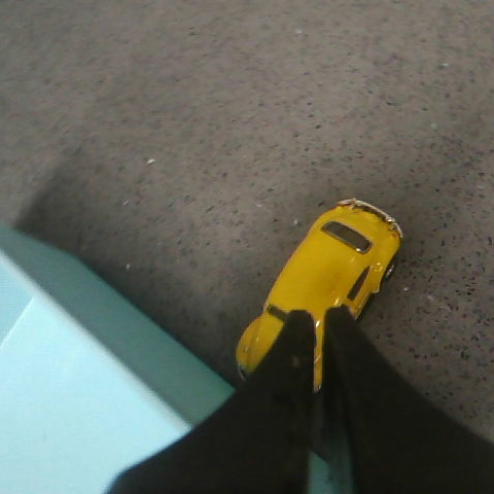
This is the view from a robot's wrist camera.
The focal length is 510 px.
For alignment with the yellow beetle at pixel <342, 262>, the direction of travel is right.
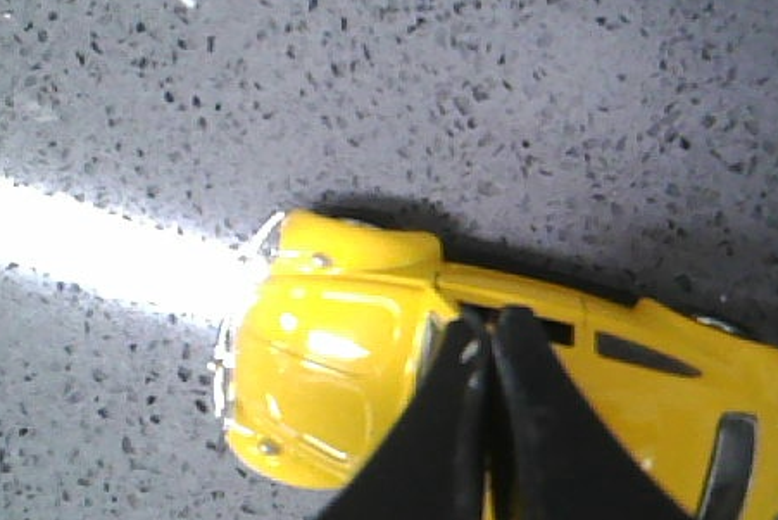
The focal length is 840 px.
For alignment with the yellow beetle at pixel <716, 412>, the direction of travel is right.
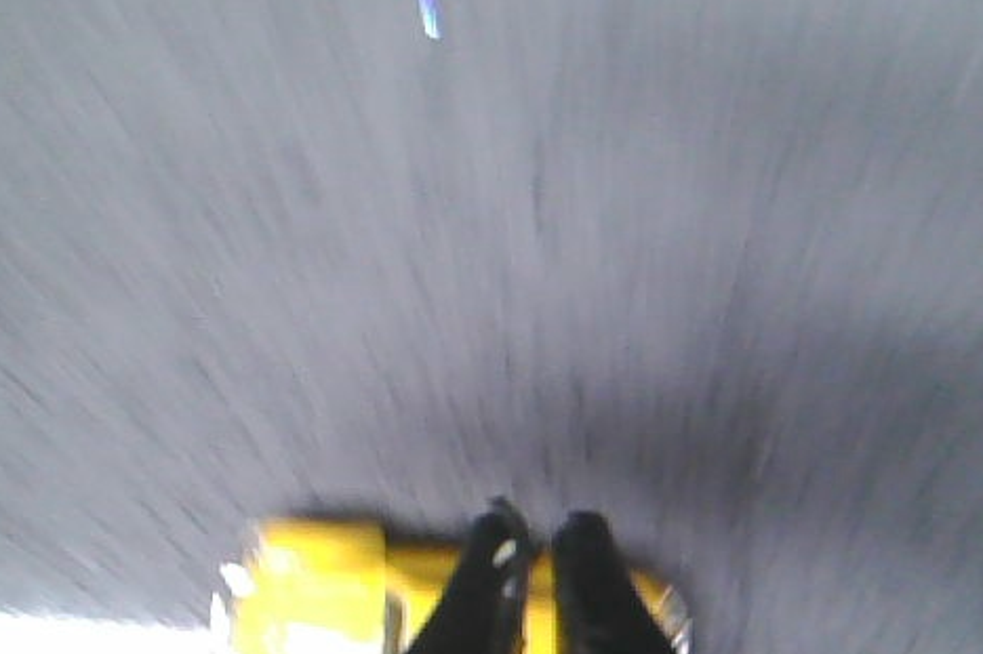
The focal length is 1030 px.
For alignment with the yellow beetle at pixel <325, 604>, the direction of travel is left.
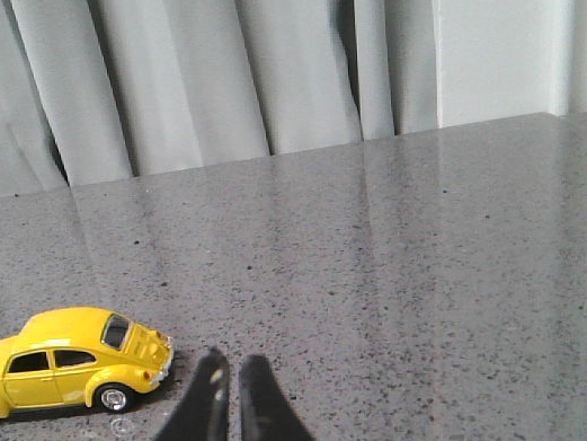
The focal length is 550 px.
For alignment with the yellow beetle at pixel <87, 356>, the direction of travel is left.
